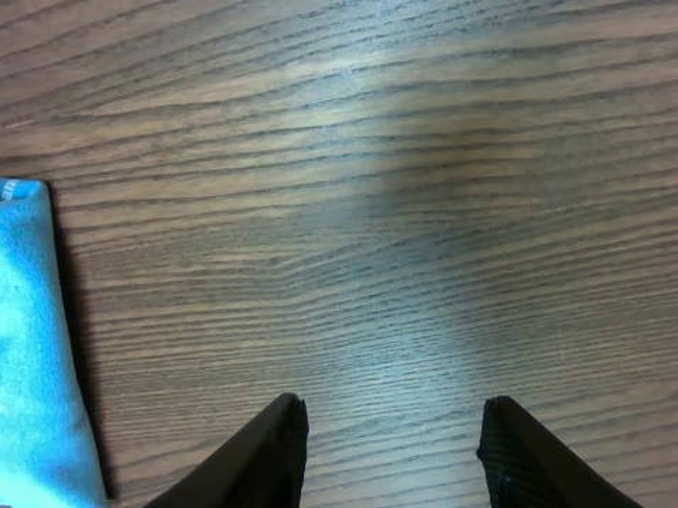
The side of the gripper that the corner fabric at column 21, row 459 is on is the left.
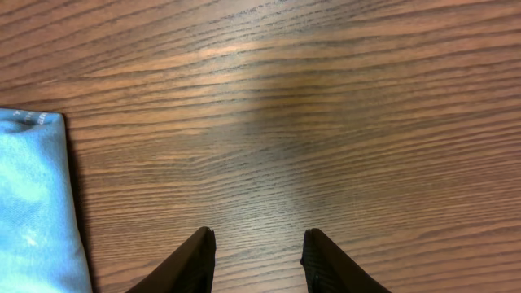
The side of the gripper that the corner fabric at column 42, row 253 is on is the left.
